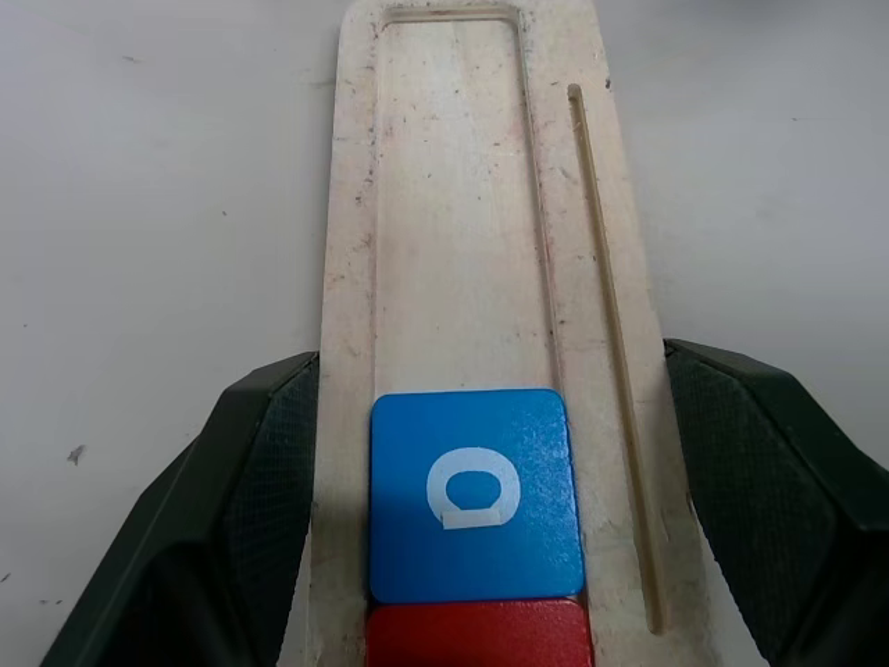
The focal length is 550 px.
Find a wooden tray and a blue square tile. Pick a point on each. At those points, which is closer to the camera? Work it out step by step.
Wooden tray: pixel (486, 267), depth ≈ 11.2 cm
Blue square tile: pixel (474, 507), depth ≈ 8.7 cm
Comparison: 8.7 < 11.2
Closer to the camera: blue square tile
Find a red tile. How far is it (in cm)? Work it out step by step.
Pixel: (538, 632)
Opposite edges: (367, 633), (589, 633)
Size in pixels = 589 - 367 = 222 px
Actual size ≈ 3.3 cm
Depth = focal length * actual size / size in pixels = 550 * 3.3 / 222 = 8.2 cm
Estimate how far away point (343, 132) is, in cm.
12.1
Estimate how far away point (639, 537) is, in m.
0.09
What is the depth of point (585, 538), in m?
0.09
